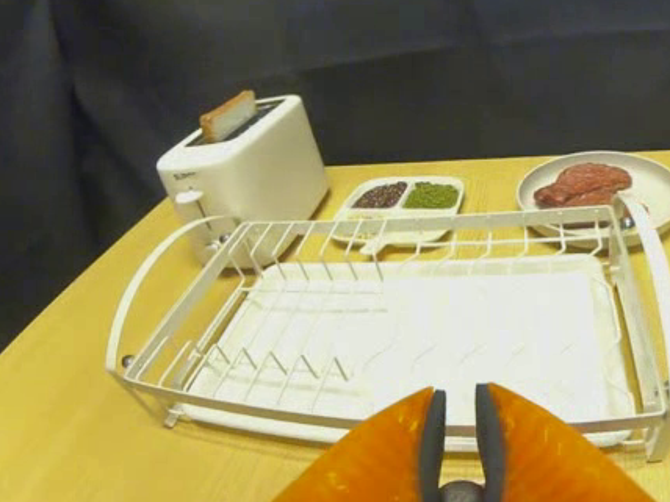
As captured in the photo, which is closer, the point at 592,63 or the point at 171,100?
the point at 592,63

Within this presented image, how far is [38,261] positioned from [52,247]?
4.9cm

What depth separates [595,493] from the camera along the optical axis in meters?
0.084

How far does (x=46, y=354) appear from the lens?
0.573 m

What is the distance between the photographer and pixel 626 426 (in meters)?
0.240

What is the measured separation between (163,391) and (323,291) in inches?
8.73

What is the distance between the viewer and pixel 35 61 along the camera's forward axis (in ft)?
2.795

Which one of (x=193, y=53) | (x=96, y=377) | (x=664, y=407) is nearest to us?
(x=664, y=407)

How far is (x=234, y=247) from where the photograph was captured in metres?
0.568

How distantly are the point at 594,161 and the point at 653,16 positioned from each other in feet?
0.844

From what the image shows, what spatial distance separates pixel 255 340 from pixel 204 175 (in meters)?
0.211

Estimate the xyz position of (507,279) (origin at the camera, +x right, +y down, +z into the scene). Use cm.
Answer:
(16.7, 3.4, 48.1)

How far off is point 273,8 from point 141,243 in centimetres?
47.4

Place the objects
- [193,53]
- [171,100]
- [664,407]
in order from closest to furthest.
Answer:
[664,407] → [193,53] → [171,100]

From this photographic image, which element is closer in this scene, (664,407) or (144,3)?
(664,407)

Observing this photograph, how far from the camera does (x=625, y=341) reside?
363 millimetres

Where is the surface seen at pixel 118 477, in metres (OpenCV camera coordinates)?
(-0.200, 0.226, 0.375)

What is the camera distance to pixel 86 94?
0.936m

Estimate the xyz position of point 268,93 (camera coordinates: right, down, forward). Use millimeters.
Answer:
(-123, -301, 836)

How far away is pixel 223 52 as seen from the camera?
81.8 cm

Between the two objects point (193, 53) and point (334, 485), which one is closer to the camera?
point (334, 485)

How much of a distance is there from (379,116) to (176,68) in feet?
1.335

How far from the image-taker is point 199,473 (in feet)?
1.206
